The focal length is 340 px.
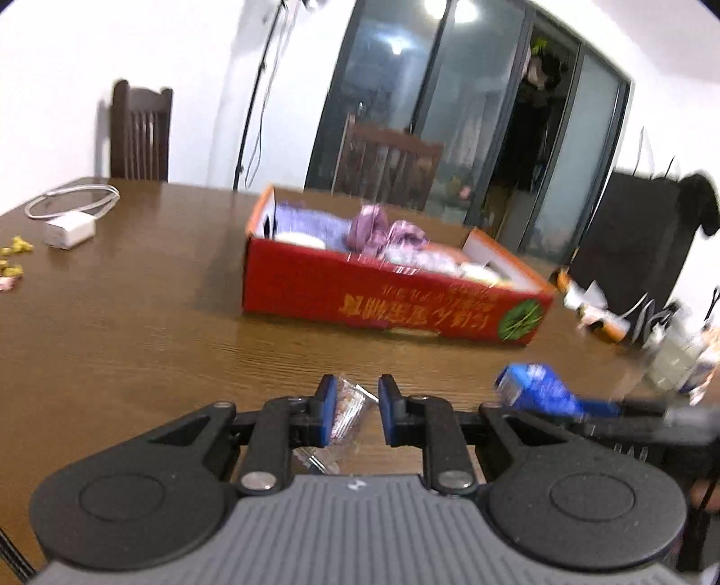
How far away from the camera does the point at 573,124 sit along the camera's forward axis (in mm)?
1932

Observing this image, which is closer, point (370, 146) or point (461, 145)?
point (370, 146)

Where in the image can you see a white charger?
(70,232)

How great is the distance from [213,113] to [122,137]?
3.793 ft

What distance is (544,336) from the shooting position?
0.40 metres

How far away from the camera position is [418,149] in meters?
1.22

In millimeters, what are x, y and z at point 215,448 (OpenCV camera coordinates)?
(-36, 37, 73)

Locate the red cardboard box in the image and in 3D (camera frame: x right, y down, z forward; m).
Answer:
[387,302], at (0.026, 0.001, 0.298)

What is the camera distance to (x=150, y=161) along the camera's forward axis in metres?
0.82

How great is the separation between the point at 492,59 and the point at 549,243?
154.0 centimetres

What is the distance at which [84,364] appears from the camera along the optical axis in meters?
0.17

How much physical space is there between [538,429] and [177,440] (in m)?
0.10

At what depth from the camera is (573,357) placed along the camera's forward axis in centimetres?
37.4

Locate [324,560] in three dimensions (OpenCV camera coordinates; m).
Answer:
(-0.005, 0.039, 0.039)

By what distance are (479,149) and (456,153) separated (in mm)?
179

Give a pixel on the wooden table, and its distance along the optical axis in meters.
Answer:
(135,315), 0.234 meters

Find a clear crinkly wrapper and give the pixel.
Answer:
(344, 412)

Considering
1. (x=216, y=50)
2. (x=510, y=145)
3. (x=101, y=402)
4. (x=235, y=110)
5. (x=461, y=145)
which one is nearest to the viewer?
(x=101, y=402)

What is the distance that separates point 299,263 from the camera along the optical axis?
0.27 metres

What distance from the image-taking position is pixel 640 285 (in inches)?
19.02

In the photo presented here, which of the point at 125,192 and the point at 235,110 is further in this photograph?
the point at 235,110
